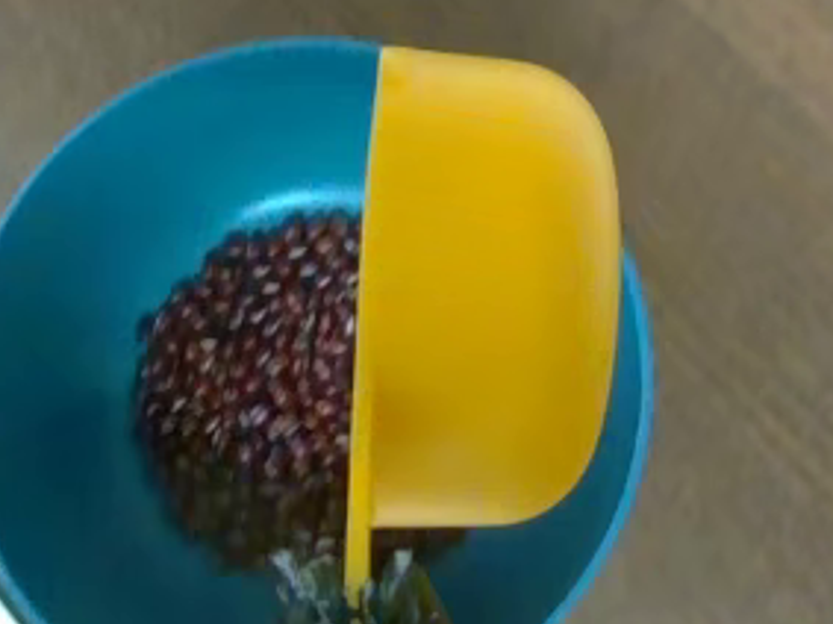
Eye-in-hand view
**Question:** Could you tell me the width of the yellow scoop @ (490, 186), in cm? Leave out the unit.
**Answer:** 3.0

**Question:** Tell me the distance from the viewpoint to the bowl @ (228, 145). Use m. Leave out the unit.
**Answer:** 0.279

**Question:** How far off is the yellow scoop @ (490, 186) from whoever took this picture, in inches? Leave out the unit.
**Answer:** 4.3

